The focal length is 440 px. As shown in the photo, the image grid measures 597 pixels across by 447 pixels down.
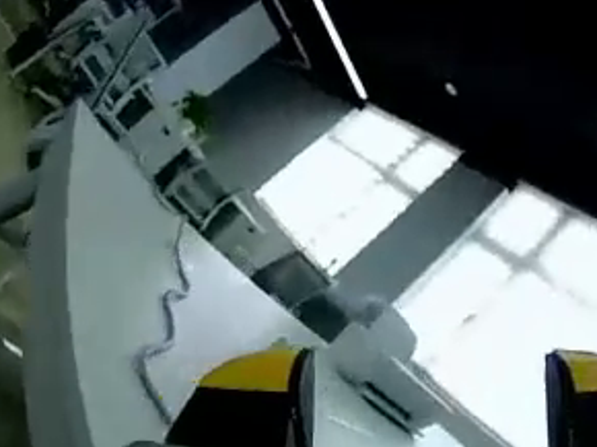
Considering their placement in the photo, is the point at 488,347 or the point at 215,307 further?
the point at 488,347

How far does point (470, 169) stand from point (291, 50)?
329.8cm

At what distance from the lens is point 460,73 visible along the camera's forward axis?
3067 millimetres

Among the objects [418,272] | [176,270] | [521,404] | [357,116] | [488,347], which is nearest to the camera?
[176,270]

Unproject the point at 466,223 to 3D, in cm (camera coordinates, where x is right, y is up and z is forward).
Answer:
(127.1, -1.7, 312.3)

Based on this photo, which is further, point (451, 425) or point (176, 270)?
point (451, 425)

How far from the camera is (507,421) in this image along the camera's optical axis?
2.21 metres

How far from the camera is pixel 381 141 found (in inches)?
167.62

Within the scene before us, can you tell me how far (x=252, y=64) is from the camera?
6117 mm

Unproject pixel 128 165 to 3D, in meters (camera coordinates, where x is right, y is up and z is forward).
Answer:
(-0.271, 0.078, 0.641)

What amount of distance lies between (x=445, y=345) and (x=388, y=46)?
259.9 centimetres

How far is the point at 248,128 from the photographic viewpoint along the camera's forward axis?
18.094ft

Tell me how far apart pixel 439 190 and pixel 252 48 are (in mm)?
3390

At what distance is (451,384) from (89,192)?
267.3 cm

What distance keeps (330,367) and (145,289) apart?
701mm

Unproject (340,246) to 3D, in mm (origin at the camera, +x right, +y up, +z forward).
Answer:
(358, -193, 3705)

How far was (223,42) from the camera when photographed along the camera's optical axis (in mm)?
5210

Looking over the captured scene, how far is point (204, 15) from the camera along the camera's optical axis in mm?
5352

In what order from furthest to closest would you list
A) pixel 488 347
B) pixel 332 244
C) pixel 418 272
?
pixel 332 244 → pixel 418 272 → pixel 488 347

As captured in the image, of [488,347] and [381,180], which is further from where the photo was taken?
[381,180]

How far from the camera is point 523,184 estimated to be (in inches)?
121.67

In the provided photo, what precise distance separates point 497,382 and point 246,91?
5132 mm

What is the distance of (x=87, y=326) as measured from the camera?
0.20 m
